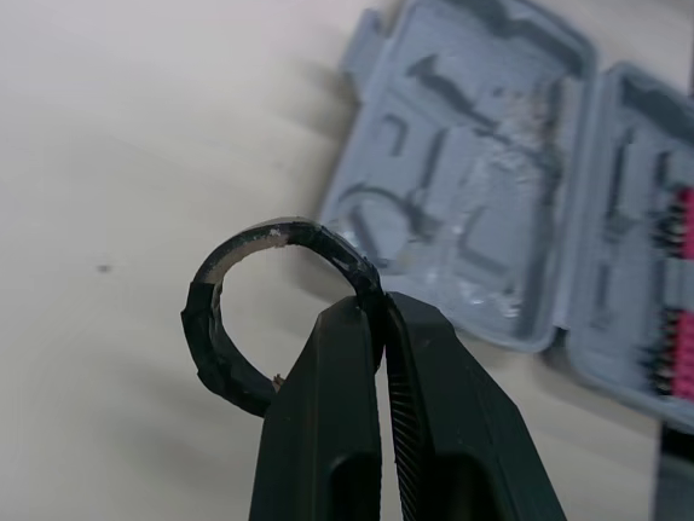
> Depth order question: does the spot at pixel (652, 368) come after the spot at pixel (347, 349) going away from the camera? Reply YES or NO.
YES
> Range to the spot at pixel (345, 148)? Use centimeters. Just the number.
21.1
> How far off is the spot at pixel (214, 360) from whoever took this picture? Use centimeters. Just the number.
8.7
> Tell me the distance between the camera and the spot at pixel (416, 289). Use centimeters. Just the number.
21.1
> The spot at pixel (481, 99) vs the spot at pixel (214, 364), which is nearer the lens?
spot at pixel (214, 364)
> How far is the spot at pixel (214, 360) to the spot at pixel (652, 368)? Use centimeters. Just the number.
24.1
